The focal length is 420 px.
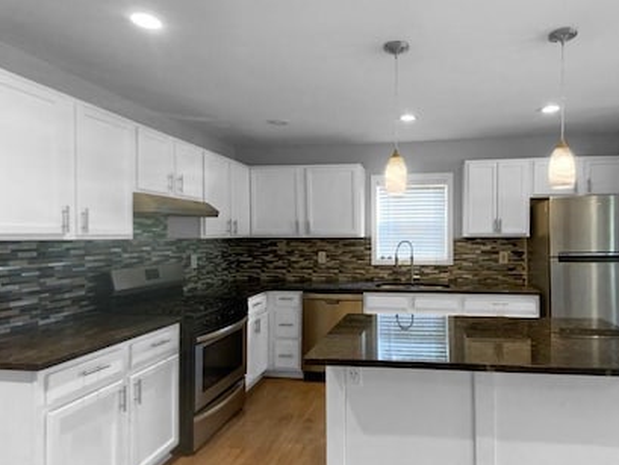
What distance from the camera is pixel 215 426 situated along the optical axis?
9.96 feet

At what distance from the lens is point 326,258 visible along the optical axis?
189 inches

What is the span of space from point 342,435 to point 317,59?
6.86ft

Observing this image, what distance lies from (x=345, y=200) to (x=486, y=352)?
291cm

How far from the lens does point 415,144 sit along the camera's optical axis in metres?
4.51

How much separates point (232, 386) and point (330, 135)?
256 centimetres

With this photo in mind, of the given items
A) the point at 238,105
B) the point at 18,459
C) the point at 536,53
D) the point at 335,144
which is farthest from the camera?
the point at 335,144

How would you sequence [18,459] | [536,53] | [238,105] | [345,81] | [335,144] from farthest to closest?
1. [335,144]
2. [238,105]
3. [345,81]
4. [536,53]
5. [18,459]

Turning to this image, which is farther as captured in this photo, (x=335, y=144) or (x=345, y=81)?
(x=335, y=144)

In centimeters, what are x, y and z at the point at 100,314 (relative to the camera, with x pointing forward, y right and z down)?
(297, -133, 54)

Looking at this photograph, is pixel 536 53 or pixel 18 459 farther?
pixel 536 53

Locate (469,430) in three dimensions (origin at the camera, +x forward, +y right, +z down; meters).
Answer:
(1.88, 0.77, 0.95)

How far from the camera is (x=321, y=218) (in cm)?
455

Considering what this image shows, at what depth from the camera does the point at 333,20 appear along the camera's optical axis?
2.04m

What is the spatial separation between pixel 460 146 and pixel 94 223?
348cm

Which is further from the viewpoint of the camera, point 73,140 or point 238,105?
point 238,105

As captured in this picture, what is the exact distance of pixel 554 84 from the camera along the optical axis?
268 cm

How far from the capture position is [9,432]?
1.91 m

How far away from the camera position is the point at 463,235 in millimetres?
4126

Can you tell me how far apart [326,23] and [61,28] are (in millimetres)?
1311

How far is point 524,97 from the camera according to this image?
2.97m

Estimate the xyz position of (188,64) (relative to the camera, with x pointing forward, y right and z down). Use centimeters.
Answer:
(270, -70, -101)

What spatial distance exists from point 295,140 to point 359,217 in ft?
3.57
